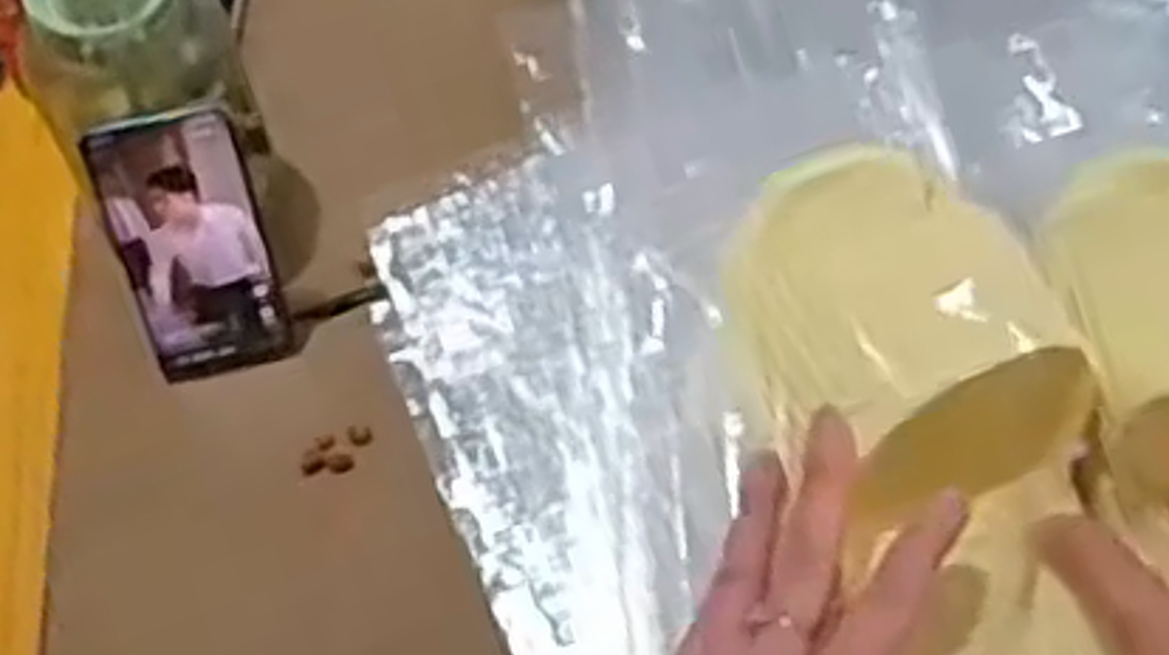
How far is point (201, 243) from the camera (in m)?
0.840
